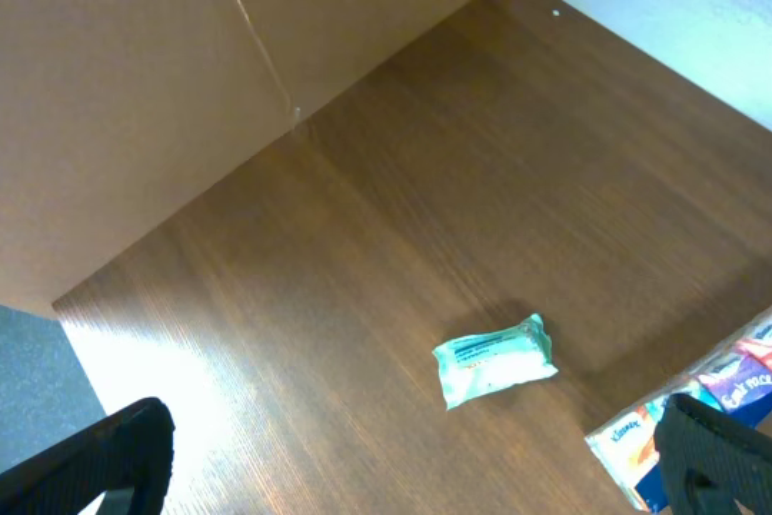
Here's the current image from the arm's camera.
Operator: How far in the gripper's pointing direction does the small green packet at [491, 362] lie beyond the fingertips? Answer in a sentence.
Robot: The fingertips would draw level with the small green packet at [491, 362] after a forward move of 290 millimeters.
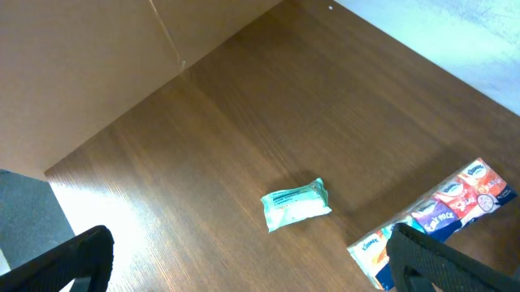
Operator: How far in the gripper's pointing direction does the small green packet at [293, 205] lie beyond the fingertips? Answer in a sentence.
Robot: The fingertips would draw level with the small green packet at [293, 205] after a forward move of 290 millimeters.
